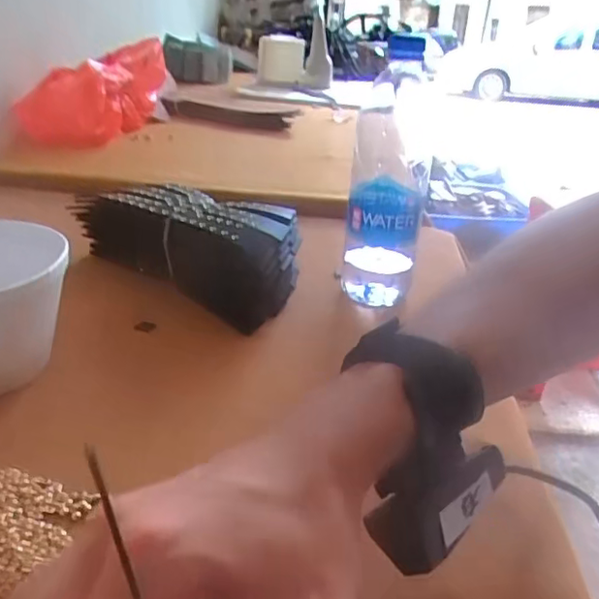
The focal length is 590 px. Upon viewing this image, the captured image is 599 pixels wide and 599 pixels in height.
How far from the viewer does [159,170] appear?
40.67 inches

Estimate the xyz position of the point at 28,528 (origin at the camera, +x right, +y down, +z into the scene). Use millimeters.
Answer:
(-129, 109, 282)

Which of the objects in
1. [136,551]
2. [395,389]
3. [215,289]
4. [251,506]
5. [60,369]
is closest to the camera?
[136,551]

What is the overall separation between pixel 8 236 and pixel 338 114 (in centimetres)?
109.8

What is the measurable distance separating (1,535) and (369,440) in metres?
0.180

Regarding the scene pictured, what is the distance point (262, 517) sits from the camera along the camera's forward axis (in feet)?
0.588

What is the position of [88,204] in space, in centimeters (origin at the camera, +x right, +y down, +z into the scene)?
(-19.4, -8.8, 54.4)

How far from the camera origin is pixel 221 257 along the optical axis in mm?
475

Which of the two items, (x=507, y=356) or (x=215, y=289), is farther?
(x=215, y=289)

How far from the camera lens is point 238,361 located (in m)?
0.448

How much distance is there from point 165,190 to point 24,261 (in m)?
0.204

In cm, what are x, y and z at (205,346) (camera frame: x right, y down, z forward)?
(-7.2, 3.6, 45.8)

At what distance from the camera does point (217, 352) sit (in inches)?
17.90

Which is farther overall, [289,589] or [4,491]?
[4,491]

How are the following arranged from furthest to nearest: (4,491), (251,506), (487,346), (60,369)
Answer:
(60,369), (4,491), (487,346), (251,506)

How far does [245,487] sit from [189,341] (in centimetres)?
28.2

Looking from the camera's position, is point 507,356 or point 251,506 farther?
point 507,356

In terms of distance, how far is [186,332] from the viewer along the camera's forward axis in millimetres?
465

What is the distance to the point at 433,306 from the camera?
0.897 feet

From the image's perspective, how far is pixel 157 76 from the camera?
1118 mm

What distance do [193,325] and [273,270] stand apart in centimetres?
7.8

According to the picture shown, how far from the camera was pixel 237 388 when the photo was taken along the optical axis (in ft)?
1.419

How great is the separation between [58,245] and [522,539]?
1.065 ft
